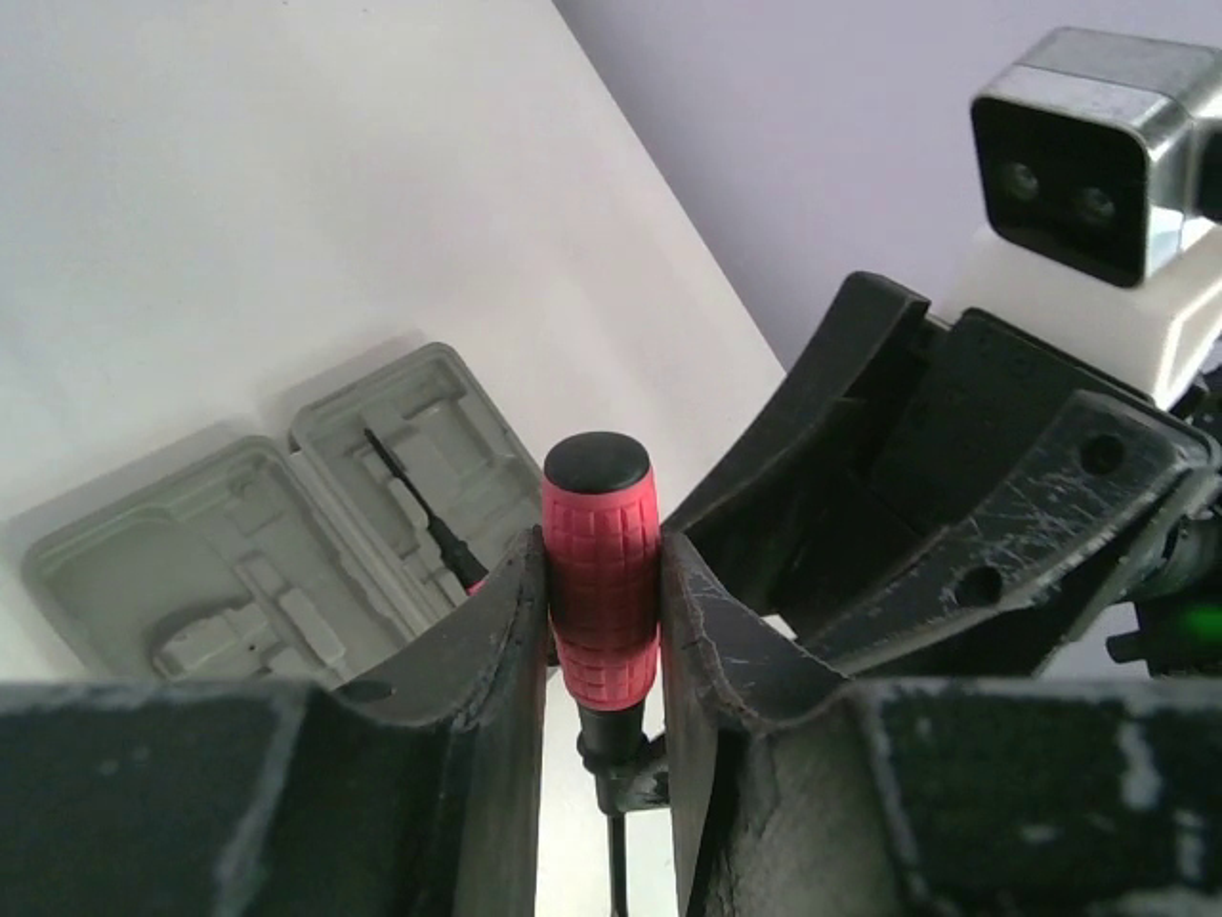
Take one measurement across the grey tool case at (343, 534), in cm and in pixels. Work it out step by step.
True size ≈ 24.8 cm
Endpoints: (86, 664), (521, 445)
Size in the image = √((521 - 86)² + (664 - 445)²) = 487 px
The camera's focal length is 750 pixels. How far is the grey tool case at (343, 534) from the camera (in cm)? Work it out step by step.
Distance = focal length × true size / size in the image = 750 × 24.8 / 487 = 38.2 cm
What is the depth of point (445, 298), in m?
0.508
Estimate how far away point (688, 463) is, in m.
0.603
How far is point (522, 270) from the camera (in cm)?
56.3
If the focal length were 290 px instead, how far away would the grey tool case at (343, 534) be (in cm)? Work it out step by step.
Distance = focal length × true size / size in the image = 290 × 24.8 / 487 = 14.8 cm
